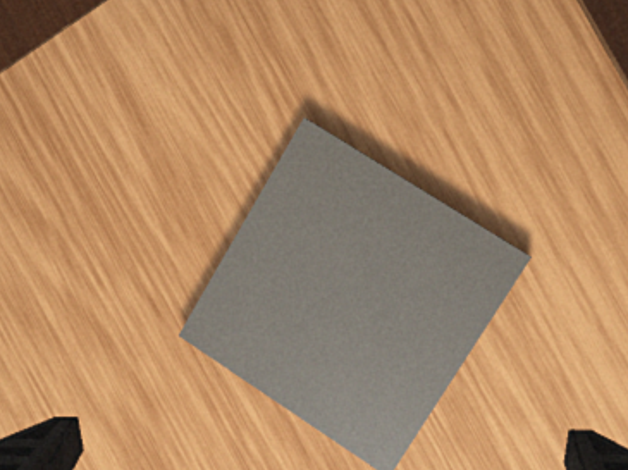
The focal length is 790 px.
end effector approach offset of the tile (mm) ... 119
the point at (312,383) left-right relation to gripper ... left
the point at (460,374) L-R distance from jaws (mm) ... 40 to the right
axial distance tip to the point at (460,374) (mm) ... 109
